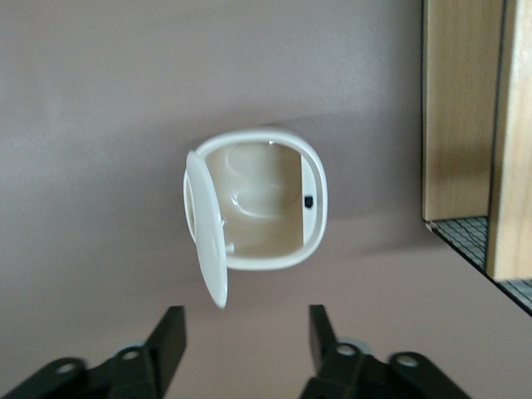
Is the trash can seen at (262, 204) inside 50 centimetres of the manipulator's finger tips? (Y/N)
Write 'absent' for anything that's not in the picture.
Y
